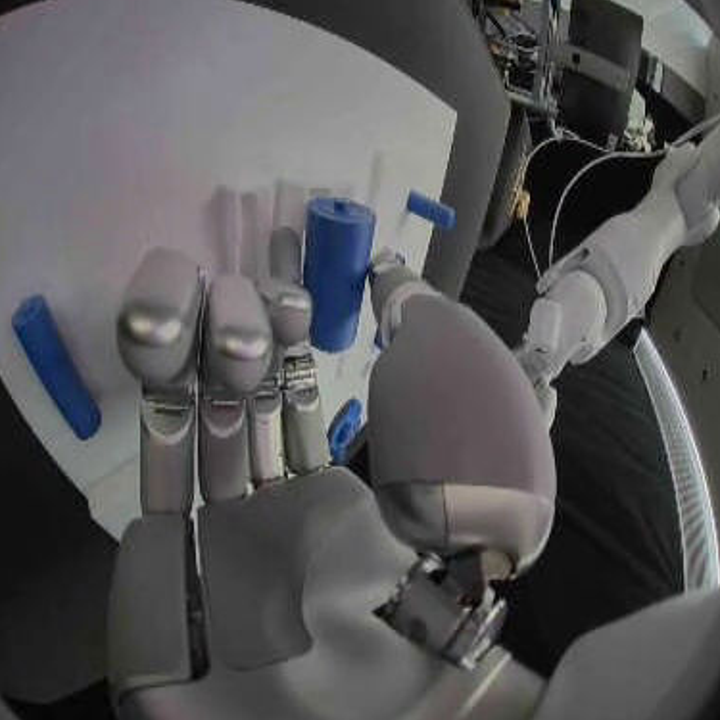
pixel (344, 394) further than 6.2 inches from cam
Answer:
Yes
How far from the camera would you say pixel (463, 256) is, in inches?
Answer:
21.2 inches
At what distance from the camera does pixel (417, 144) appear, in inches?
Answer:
7.5 inches
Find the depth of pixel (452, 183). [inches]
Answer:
11.8 inches
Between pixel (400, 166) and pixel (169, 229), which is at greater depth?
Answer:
Pixel (400, 166)
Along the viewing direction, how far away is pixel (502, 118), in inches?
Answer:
15.8 inches
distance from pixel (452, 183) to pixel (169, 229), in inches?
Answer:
13.1 inches
